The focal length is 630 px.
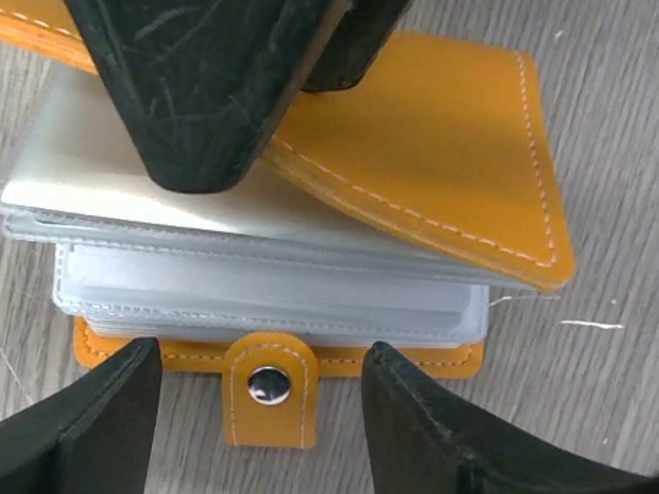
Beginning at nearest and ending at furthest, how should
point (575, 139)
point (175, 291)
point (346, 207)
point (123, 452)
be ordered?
point (346, 207) < point (123, 452) < point (175, 291) < point (575, 139)

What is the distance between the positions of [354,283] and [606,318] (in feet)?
0.25

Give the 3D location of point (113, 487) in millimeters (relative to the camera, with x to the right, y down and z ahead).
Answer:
(-37, 41, 102)

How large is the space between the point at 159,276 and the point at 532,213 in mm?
74

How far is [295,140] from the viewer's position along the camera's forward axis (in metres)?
0.09

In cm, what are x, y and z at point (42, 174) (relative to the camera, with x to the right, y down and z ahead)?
(-4.8, -1.2, 10.1)

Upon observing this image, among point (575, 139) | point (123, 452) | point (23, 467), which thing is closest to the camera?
point (23, 467)

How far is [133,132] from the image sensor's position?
0.252 feet

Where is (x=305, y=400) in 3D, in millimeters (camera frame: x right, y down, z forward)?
(-6, 36, 144)

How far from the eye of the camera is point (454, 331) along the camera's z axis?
144 millimetres

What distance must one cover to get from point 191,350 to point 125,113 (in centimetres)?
8.2

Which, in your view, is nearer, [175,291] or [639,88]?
[175,291]

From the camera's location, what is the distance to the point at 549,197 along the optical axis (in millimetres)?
106

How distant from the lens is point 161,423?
159 millimetres

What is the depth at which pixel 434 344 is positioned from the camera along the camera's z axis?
14.9 cm

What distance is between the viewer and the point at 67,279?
0.419ft

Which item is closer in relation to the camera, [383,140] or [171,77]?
[171,77]

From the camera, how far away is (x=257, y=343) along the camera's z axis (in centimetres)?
13.8

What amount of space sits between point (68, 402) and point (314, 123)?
60 mm

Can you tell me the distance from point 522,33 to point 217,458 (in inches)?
5.18

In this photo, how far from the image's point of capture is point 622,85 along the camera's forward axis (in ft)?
0.53

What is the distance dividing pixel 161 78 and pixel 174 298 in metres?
0.07

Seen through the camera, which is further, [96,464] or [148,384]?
[148,384]
